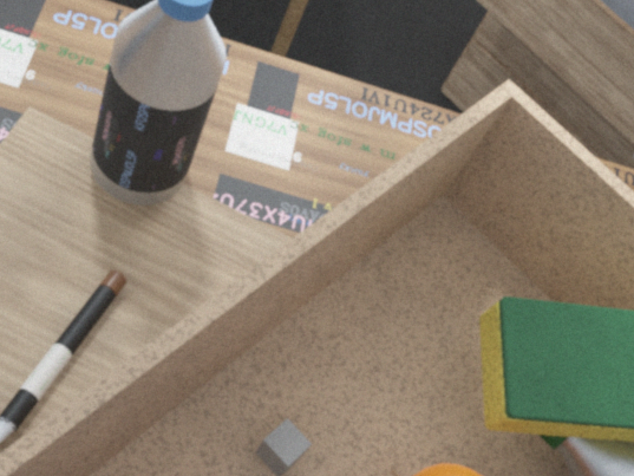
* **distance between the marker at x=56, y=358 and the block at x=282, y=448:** 141 millimeters
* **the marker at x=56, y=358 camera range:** 612 millimeters
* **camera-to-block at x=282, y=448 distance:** 614 millimeters
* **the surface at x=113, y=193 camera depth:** 692 millimeters
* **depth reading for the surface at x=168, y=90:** 600 millimeters
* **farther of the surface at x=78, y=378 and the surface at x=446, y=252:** The surface at x=446, y=252
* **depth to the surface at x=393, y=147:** 793 millimeters
